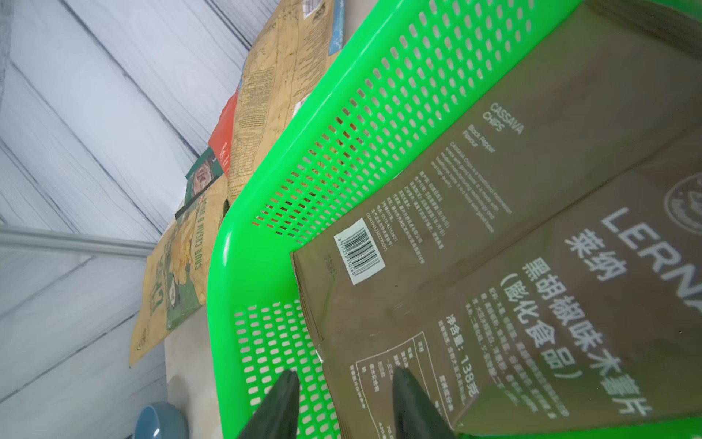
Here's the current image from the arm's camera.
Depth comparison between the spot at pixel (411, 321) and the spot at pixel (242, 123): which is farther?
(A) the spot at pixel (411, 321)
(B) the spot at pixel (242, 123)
(B) the spot at pixel (242, 123)
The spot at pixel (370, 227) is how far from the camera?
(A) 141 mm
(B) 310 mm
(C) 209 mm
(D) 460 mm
(C) 209 mm
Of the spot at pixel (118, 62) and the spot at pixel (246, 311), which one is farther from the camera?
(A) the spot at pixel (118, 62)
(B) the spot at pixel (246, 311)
(A) the spot at pixel (118, 62)
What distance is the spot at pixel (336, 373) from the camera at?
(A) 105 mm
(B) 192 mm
(B) 192 mm
